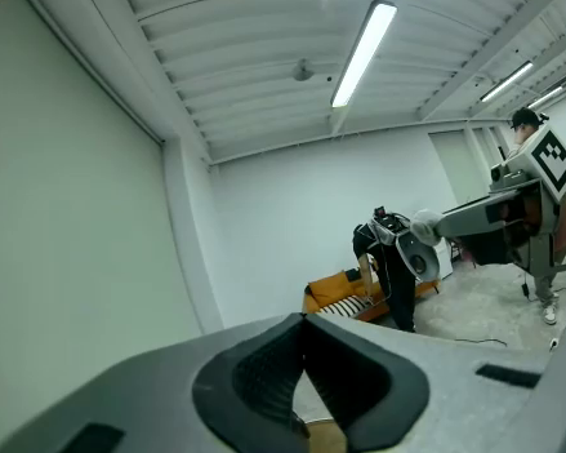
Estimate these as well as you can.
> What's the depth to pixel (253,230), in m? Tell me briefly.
Pixel (253,230) appears at a camera distance of 2.784m.
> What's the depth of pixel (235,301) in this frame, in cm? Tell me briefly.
Pixel (235,301) is at a depth of 225.4cm.
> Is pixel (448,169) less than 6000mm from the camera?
Yes.
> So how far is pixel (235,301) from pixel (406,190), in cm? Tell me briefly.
The real-world distance between pixel (235,301) and pixel (406,190) is approximately 322.3cm.
